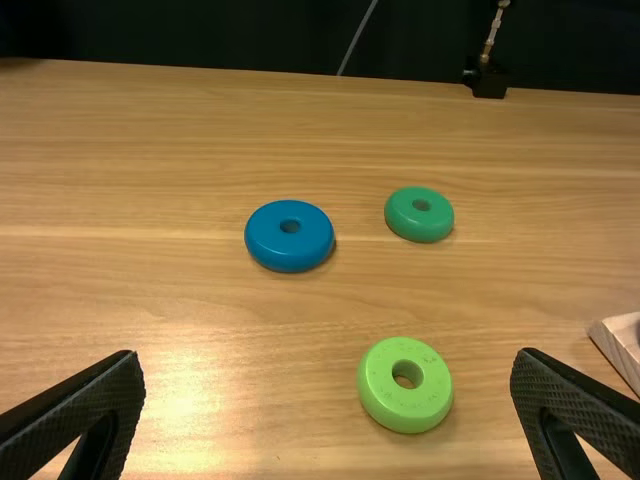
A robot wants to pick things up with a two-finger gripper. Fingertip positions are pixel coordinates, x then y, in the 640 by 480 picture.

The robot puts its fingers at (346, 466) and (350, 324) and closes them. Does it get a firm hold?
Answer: No

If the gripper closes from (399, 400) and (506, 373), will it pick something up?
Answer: No

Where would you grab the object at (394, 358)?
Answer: [[343, 358], [465, 425]]

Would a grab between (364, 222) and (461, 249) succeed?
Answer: No

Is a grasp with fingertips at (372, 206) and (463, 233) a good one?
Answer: Yes

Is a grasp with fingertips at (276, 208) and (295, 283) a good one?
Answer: Yes

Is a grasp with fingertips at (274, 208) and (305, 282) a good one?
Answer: Yes

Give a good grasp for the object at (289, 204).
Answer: [[232, 240], [345, 243]]

